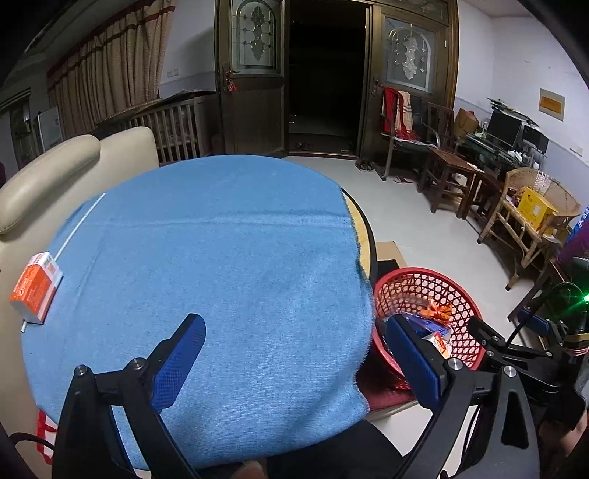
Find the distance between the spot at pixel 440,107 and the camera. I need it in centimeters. 182.6 centimeters
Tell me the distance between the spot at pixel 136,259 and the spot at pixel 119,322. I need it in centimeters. 13.3 centimeters
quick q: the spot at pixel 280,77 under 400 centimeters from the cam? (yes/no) yes
